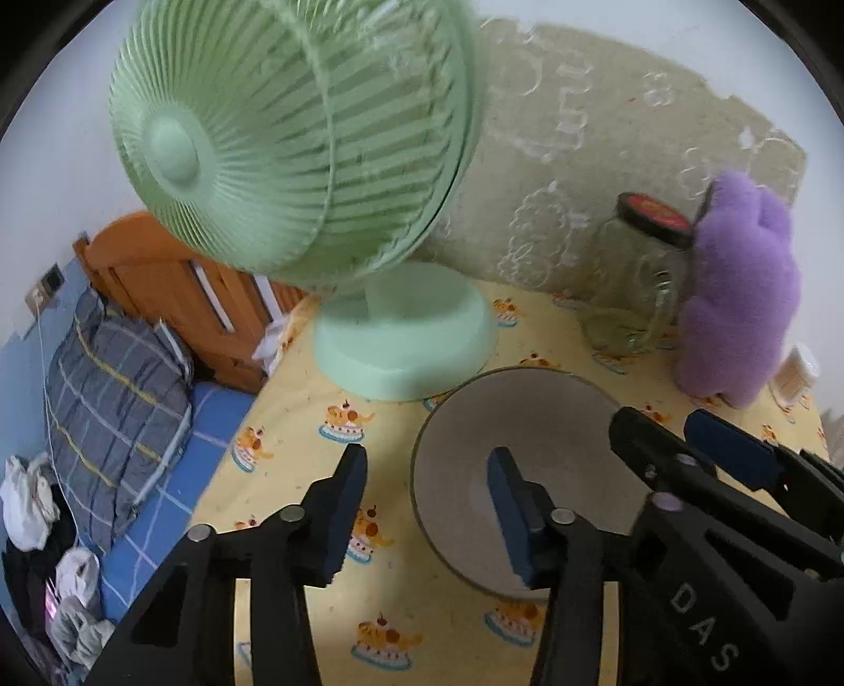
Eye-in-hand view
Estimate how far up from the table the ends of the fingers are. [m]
0.086 m

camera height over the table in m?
0.209 m

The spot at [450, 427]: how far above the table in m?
0.060 m

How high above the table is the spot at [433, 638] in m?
0.000 m

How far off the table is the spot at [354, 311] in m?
0.020 m

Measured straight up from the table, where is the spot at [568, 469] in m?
0.037 m

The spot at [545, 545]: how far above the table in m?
0.125 m

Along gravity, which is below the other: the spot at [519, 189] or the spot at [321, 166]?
The spot at [519, 189]

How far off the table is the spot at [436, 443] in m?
0.061 m

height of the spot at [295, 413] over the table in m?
0.000 m

